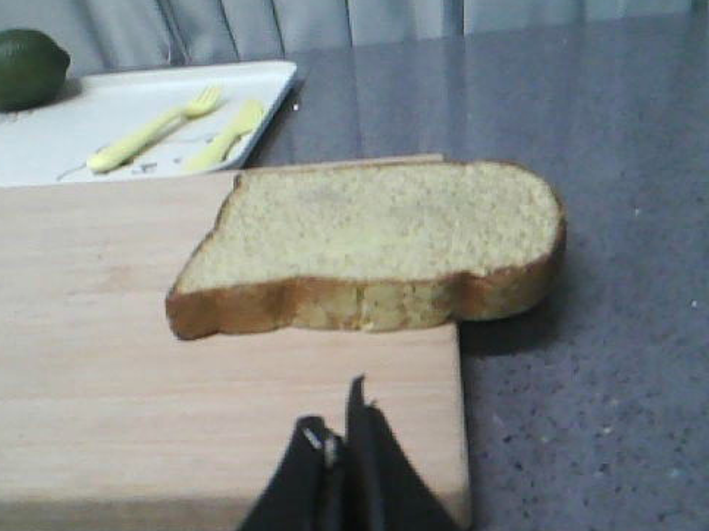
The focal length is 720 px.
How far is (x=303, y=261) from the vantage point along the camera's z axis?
265 mm

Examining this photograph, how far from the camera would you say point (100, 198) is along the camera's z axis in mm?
391

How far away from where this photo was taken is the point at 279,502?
8.5 cm

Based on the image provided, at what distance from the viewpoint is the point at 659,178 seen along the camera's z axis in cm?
38.1

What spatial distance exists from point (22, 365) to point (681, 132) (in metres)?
0.376

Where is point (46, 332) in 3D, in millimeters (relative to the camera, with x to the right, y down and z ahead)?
(-119, 26, 275)

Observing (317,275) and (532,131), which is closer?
(317,275)

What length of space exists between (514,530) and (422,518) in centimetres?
12.4

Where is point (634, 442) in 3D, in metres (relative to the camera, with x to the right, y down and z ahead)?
(0.082, 0.052, 0.217)

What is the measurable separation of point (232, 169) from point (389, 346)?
0.735 feet

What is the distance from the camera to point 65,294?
30.1 cm

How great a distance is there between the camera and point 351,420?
0.367ft

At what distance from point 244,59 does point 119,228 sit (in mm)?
440

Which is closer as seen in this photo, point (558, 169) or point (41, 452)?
point (41, 452)

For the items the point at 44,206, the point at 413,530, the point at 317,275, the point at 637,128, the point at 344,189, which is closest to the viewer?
the point at 413,530

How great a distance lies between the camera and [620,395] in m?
0.237

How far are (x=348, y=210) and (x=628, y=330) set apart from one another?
11.8cm

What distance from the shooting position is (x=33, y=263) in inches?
12.99

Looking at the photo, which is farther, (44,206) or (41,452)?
(44,206)

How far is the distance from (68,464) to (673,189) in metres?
0.304

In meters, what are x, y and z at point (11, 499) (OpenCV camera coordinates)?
(-0.097, 0.066, 0.201)

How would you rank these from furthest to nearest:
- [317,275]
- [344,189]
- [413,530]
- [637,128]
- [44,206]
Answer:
1. [637,128]
2. [44,206]
3. [344,189]
4. [317,275]
5. [413,530]

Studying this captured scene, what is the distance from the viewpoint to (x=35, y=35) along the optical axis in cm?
61.8
